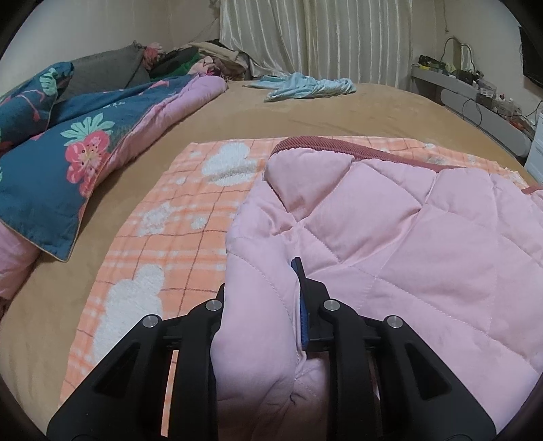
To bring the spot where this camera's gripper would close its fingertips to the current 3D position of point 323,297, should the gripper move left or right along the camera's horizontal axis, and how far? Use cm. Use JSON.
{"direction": "right", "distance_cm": 2.3}

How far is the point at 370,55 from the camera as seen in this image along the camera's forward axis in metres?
1.655

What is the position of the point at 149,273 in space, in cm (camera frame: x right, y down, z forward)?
(-13.8, 6.5, 20.2)

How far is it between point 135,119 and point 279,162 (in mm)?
464

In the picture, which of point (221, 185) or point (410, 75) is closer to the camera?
point (221, 185)

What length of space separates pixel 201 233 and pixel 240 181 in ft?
0.342

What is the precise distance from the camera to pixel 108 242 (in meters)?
0.246

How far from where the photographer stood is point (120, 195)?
33.0cm

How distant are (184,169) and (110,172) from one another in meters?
0.199

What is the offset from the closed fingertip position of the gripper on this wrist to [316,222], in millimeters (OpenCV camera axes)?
(29, -31, 1)

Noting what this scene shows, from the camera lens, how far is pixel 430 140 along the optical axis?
401 mm

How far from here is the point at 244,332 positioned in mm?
64

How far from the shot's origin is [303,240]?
12.8cm

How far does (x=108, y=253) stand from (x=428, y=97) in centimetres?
303.8

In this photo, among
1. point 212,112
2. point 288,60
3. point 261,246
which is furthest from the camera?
point 288,60

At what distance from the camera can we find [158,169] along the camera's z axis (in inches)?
15.05

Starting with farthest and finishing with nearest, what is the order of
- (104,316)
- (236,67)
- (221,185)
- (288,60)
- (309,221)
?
(288,60)
(236,67)
(221,185)
(104,316)
(309,221)

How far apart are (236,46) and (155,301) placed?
2449 millimetres

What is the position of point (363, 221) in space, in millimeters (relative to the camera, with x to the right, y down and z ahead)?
(59, 3, 124)

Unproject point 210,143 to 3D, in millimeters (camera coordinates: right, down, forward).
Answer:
(-129, -157, 417)

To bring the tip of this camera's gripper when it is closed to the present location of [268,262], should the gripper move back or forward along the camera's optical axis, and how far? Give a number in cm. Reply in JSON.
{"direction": "back", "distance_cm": 3.7}

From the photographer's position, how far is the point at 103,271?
206mm

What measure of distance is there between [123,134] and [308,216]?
46.4 cm

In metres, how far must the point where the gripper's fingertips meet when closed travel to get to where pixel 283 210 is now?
0.040

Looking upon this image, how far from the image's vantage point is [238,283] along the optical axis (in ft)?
0.271

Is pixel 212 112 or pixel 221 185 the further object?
pixel 212 112

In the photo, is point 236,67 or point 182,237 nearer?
point 182,237
